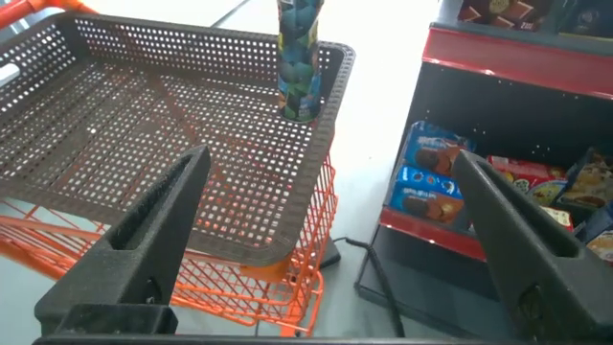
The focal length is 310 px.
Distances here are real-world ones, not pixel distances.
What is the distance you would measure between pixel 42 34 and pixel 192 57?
244 mm

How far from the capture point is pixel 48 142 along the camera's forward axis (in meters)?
0.441

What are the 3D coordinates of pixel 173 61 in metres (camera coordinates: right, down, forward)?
(-0.227, -0.200, 0.543)

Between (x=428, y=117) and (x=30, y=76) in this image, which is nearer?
(x=30, y=76)

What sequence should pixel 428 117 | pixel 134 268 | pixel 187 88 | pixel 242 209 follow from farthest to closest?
pixel 428 117, pixel 187 88, pixel 242 209, pixel 134 268

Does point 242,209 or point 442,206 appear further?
point 442,206

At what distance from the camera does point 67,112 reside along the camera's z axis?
479 mm

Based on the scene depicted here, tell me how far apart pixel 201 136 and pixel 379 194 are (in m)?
0.991

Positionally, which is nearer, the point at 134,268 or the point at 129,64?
the point at 134,268

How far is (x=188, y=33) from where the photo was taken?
505 mm

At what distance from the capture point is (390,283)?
38.79 inches

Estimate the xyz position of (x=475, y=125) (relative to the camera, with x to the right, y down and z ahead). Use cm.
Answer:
(37.5, -11.6, 69.1)

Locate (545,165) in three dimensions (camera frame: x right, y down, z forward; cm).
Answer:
(48.8, -2.6, 63.6)

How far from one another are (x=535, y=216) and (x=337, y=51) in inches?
16.22

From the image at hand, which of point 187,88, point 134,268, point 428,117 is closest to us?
point 134,268

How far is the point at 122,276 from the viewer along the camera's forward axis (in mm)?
74

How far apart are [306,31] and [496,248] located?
314 millimetres

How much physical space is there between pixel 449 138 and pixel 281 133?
42.1 centimetres

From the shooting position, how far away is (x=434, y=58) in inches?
15.06

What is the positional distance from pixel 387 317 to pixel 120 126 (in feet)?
2.911

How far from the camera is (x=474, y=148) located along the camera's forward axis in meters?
0.694

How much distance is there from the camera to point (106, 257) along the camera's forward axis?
0.078 metres

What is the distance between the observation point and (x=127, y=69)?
551 millimetres
